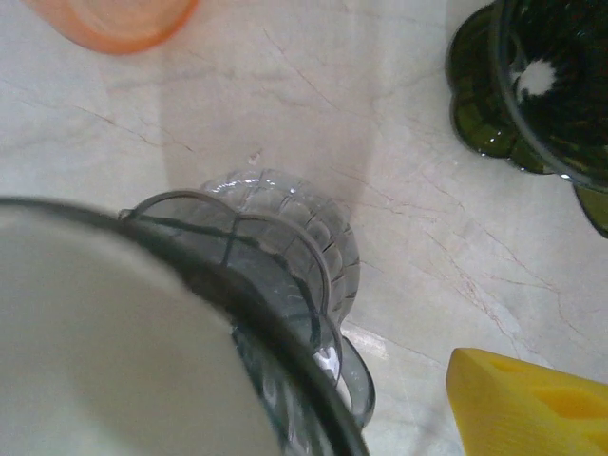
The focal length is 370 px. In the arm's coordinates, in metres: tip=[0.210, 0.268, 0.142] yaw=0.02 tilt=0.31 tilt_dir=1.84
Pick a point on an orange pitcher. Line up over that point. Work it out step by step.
Orange pitcher: at (104, 26)
Where the gripper would land: (321, 254)
Error right in the picture ≈ -0.120 m
Error up in the picture ≈ 0.131 m
Picture right, in the arm's axes = (cos(yaw), sin(yaw)) = (cos(0.02), sin(0.02)) = (1.000, 0.020)
Picture up, in the arm's axes = (-sin(yaw), cos(yaw)) = (-0.020, 1.000)
Move = error right * picture right + error up * picture up = -0.120 * (1.000, 0.020) + 0.131 * (-0.020, 1.000) = (-0.123, 0.129) m
Goal = tip + move = (0.210, 0.268) + (-0.123, 0.129) = (0.087, 0.397) m
Distance to move = sqrt((-0.123)^2 + 0.129^2) = 0.178 m
Lined up before moving (within 0.02 m)? 0.178 >= 0.02, so no
